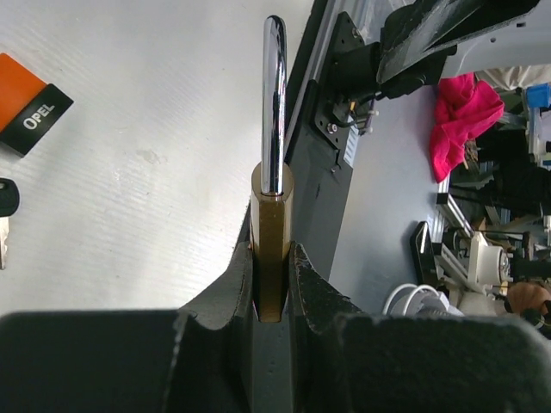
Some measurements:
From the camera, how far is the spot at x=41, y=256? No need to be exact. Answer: ~21 centimeters.
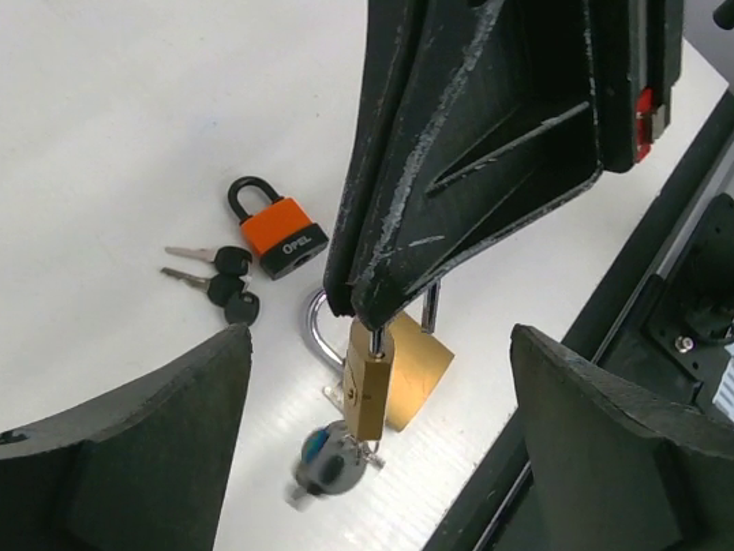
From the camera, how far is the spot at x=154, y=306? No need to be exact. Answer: ~33 centimeters.
